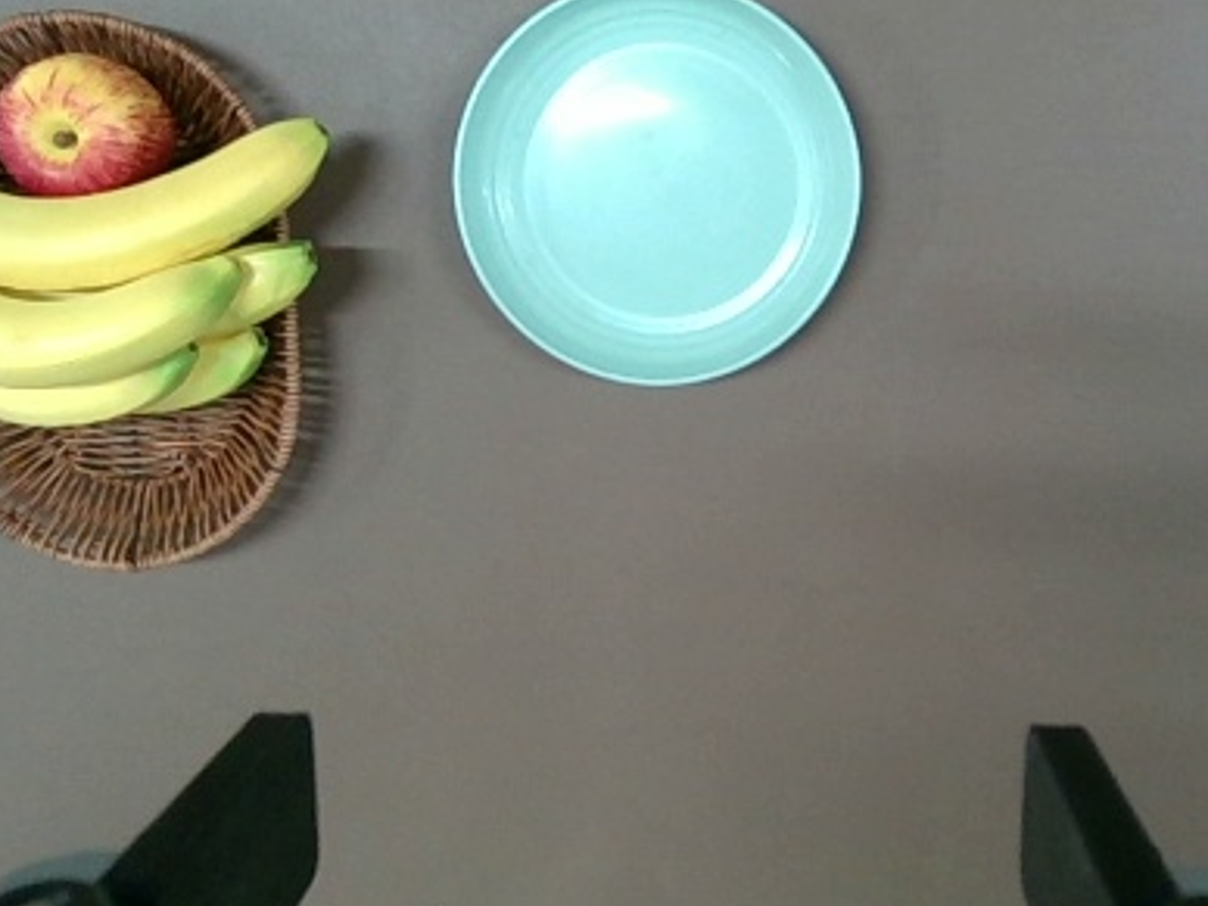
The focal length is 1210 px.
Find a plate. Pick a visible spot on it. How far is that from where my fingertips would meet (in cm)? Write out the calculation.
Where the fingertips would meet: at (671, 793), depth ≈ 16.4 cm
Plate: at (655, 182), depth ≈ 60.5 cm
Ahead = object depth − fingertip depth = 60.5 − 16.4 = 44.1 cm
Right of the fingertips ≈ -3.6 cm
Down from the fingertips ≈ -14.0 cm
Distance = √(ahead² + right² + down²) = √(44.1² + (-3.6)² + (-14.0)²) = 46.4 cm
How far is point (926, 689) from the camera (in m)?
0.650
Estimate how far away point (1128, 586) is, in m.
0.638
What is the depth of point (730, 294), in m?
0.610
